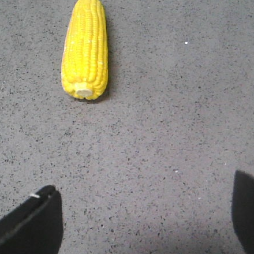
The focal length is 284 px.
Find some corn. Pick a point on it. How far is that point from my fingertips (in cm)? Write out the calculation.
Where the fingertips would meet: pixel (150, 204), depth ≈ 11.7 cm
Corn: pixel (85, 47), depth ≈ 31.7 cm
Ahead = object depth - fingertip depth = 31.7 - 11.7 = 20.0 cm
Right of the fingertips ≈ -6.8 cm
Down from the fingertips ≈ -11.9 cm
Distance = √(ahead² + right² + down²) = √(20.0² + (-6.8)² + (-11.9)²) = 24.2 cm
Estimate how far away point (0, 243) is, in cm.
7.4
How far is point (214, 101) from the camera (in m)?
0.345
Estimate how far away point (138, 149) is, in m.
0.302
